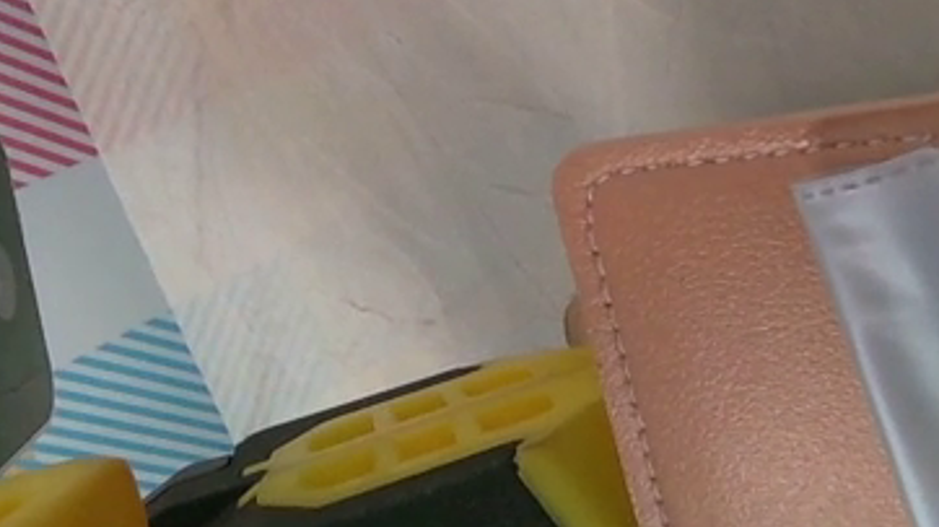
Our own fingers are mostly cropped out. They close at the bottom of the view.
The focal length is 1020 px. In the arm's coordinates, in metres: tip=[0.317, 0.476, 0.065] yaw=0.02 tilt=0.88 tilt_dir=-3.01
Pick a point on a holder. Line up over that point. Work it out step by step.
Holder: pixel (743, 382)
Where the gripper would land: (878, 284)
Offset right in the picture ≈ 0.002 m
Offset up in the picture ≈ 0.003 m
Picture right, in the arm's axes = (cos(yaw), sin(yaw)) = (cos(0.02), sin(0.02)) = (1.000, 0.020)
Picture up, in the arm's axes = (-sin(yaw), cos(yaw)) = (-0.020, 1.000)
Move = offset right × picture right + offset up × picture up = 0.002 × (1.000, 0.020) + 0.003 × (-0.020, 1.000) = (0.002, 0.003) m
Target = tip + move = (0.317, 0.476) + (0.002, 0.003) = (0.319, 0.479) m
Length of the move = √(0.002² + 0.003²) = 0.004 m
Lined up already (within 0.02 m)? 0.004 < 0.02, so yes
